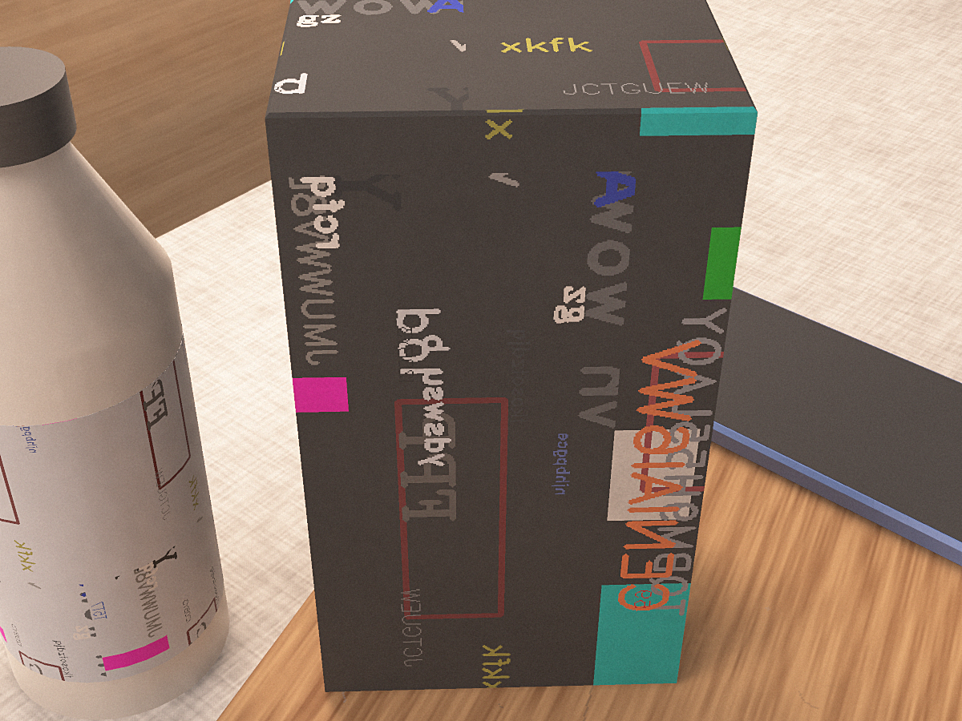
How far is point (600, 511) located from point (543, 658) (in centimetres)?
5.3

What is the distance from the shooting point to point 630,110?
0.806 feet

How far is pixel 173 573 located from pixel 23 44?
299mm

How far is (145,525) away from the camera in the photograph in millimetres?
309

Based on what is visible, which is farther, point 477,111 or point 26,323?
point 26,323

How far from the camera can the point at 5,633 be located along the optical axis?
13.09 inches

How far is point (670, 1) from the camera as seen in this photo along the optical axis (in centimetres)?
28.9

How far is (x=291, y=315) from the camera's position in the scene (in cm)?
27.0

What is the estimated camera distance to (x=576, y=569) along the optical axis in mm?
318

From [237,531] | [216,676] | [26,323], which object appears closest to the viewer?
[26,323]

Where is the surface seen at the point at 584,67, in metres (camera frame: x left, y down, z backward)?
(-0.021, -0.059, -0.260)

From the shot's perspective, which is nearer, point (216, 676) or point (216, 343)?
point (216, 676)

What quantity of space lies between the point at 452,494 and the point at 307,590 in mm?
93

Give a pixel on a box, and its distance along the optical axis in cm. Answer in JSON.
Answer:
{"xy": [505, 327], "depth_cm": 27.4}

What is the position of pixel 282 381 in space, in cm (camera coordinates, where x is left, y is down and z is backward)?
(6.9, 0.7, -45.5)

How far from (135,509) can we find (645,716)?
140 mm

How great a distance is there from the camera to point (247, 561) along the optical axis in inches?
15.16

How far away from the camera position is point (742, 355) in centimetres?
45.0
